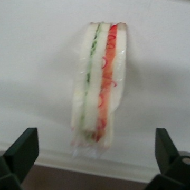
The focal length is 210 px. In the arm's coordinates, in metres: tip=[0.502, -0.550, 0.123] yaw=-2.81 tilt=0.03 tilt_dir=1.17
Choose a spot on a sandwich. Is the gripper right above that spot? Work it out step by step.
Sandwich: at (100, 84)
Where the gripper would land: (102, 106)
Error right in the image: about -0.003 m
Error up in the image: about 0.023 m
Image right, in the arm's axes = (cos(yaw), sin(yaw)) = (cos(-2.81), sin(-2.81)) = (-0.946, -0.326)
Image up, in the arm's axes = (-sin(yaw), cos(yaw)) = (0.326, -0.946)
Move = error right * image right + error up * image up = -0.003 * (-0.946, -0.326) + 0.023 * (0.326, -0.946) = (0.010, -0.021) m
New position = tip + move = (0.502, -0.550) + (0.010, -0.021) = (0.512, -0.571) m
Length of the move = sqrt(0.010^2 + (-0.021)^2) = 0.023 m
Lined up (within 0.02 m)? 0.023 >= 0.02, so no
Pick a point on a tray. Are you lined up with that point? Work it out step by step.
Tray: at (7, 42)
Where the gripper would land: (102, 106)
Error right in the image: about -0.128 m
Error up in the image: about 0.064 m
Image right, in the arm's axes = (cos(yaw), sin(yaw)) = (cos(-2.81), sin(-2.81)) = (-0.946, -0.326)
Image up, in the arm's axes = (-sin(yaw), cos(yaw)) = (0.326, -0.946)
Move = error right * image right + error up * image up = -0.128 * (-0.946, -0.326) + 0.064 * (0.326, -0.946) = (0.142, -0.019) m
New position = tip + move = (0.502, -0.550) + (0.142, -0.019) = (0.644, -0.569) m
Length of the move = sqrt(0.142^2 + (-0.019)^2) = 0.143 m
Lined up (within 0.02 m)? 0.143 >= 0.02, so no
